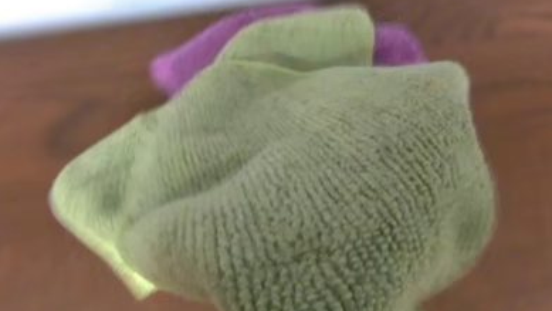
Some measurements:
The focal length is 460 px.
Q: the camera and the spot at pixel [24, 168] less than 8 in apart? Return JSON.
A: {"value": false}
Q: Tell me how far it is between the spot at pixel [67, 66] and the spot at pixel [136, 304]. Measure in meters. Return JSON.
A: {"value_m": 0.189}
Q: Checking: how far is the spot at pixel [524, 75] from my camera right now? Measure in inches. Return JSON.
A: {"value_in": 15.5}
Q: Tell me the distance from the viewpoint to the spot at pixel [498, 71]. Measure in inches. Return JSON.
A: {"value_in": 15.4}
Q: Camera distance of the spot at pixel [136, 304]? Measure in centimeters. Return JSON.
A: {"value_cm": 30.9}
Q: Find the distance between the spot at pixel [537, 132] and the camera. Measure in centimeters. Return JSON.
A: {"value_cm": 37.6}
